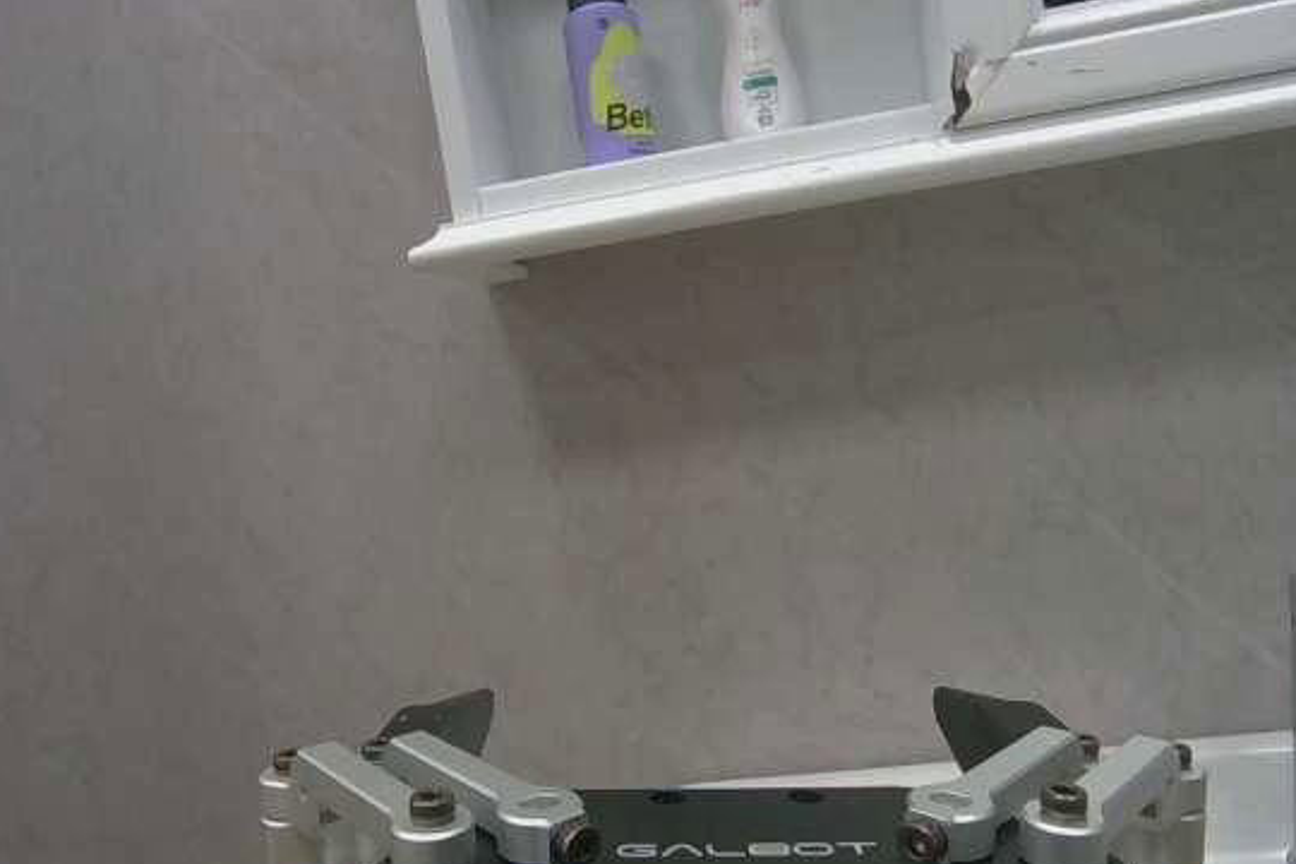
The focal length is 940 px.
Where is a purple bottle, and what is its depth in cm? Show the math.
Pixel: (618, 118)
Edge pixels: (568, 64), (642, 51)
Apparent size = √((642 - 568)² + (64 - 51)²) = 75 px
Physical size ≈ 4.3 cm
Distance = focal length · physical size / apparent size = 940 · 4.3 / 75 = 53.9 cm
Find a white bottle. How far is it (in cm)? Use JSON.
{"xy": [762, 87], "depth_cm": 53.8}
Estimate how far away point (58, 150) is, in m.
0.67
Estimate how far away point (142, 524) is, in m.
0.70
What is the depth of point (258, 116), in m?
0.65
